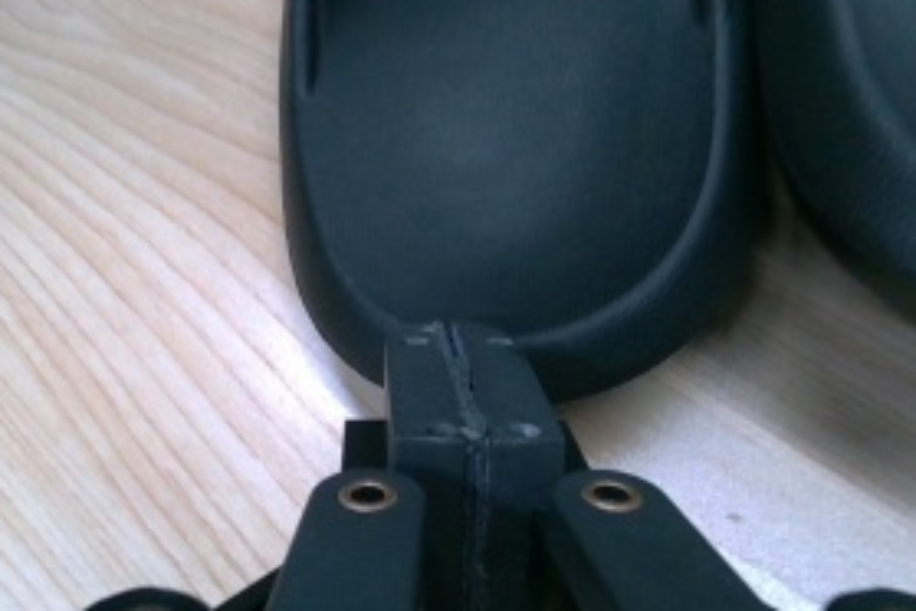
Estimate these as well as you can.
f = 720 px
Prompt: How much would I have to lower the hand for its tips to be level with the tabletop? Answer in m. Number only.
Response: 0.025

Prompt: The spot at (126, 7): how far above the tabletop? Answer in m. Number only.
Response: 0.000

